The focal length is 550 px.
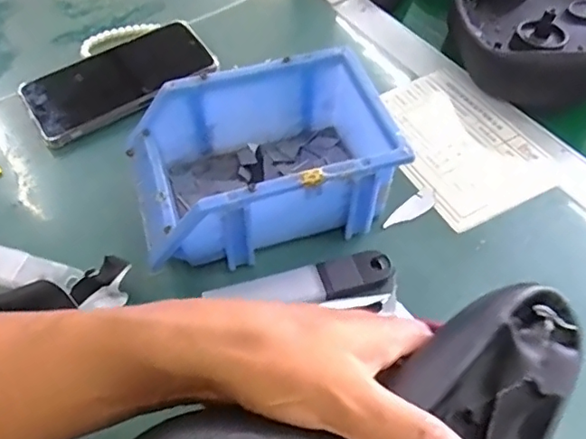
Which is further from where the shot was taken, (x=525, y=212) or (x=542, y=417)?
(x=525, y=212)

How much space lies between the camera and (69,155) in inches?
18.07

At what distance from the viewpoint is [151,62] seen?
1.645 feet

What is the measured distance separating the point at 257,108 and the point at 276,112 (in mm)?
17

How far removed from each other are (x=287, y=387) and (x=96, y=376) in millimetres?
79

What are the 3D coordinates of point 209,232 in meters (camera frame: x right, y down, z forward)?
(-0.054, 0.008, 0.355)

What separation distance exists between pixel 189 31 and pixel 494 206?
1.044ft

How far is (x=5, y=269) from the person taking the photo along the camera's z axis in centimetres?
37.4

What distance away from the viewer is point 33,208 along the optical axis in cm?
43.0

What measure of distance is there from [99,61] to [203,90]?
0.516 feet

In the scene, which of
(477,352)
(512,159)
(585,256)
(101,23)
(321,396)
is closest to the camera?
(321,396)

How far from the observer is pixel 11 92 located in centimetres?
50.5

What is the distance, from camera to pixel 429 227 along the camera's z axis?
0.416 m

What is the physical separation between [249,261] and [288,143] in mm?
119

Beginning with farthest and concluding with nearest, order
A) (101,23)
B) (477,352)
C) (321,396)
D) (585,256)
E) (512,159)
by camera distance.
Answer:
1. (101,23)
2. (512,159)
3. (585,256)
4. (477,352)
5. (321,396)

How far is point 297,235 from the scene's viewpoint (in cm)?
40.1

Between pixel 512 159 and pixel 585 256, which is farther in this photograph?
pixel 512 159

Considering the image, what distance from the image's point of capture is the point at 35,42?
551 millimetres

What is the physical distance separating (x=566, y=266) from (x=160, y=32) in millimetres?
405

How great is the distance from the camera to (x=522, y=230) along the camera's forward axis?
0.415 metres

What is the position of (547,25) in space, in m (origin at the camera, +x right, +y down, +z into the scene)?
(0.210, -0.160, 0.469)

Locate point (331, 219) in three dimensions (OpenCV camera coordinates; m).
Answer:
(0.027, 0.000, 0.398)

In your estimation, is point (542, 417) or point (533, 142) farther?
point (533, 142)
